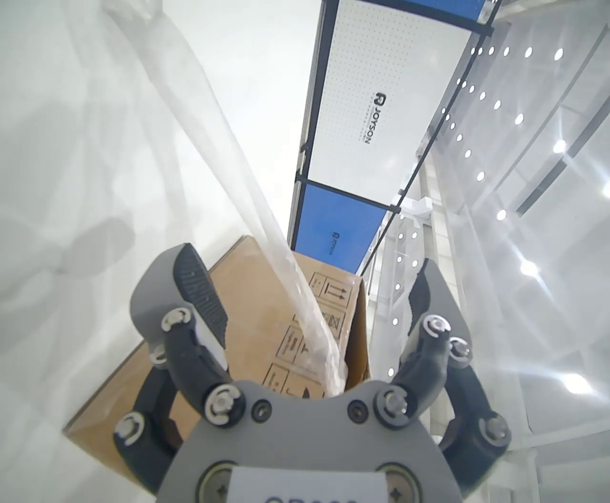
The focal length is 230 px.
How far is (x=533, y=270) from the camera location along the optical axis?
4.81 metres

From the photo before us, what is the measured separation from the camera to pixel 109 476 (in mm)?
184

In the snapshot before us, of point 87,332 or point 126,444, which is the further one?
point 87,332

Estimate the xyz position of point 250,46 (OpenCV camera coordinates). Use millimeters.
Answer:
(-51, -169, 179)

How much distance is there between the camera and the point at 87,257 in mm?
118

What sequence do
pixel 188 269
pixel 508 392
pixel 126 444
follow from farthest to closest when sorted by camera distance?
pixel 508 392 > pixel 188 269 > pixel 126 444

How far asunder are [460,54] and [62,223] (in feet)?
7.33

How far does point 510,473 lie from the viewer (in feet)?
12.36

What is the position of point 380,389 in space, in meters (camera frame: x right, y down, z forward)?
(0.019, 0.039, 0.063)

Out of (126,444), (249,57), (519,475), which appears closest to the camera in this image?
(126,444)

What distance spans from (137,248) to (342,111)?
7.146 feet

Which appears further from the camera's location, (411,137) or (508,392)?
(508,392)

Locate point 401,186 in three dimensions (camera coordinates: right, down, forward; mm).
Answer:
(867, -632, 2183)

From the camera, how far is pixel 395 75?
1654mm

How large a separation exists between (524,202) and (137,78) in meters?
7.39

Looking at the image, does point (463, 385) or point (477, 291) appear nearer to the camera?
point (463, 385)

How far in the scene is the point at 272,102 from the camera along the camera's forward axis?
248mm

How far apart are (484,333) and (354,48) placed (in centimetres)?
664.3

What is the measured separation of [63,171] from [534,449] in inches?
264.56

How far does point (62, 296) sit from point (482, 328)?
7.33m

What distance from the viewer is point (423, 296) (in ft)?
0.33

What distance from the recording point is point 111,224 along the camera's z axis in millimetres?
125

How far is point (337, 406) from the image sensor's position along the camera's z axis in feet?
0.20
